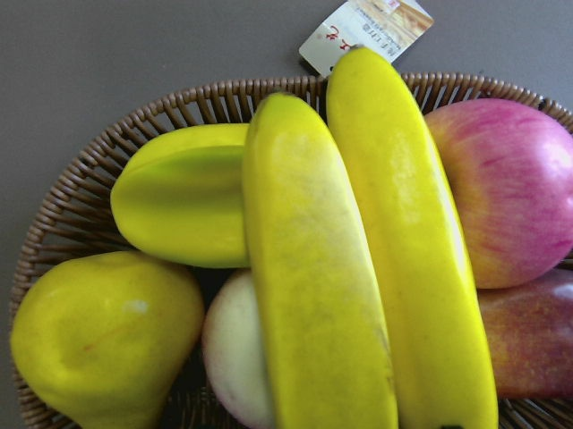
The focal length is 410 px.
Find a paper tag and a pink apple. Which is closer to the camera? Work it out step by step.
Paper tag: pixel (387, 26), depth ≈ 23.3 cm
Pink apple: pixel (506, 152), depth ≈ 15.3 cm
Comparison: 15.3 < 23.3
Closer to the camera: pink apple
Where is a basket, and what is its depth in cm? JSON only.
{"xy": [72, 225], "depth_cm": 19.9}
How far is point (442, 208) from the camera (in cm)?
13.6
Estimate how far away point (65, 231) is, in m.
0.196
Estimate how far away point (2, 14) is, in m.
0.231
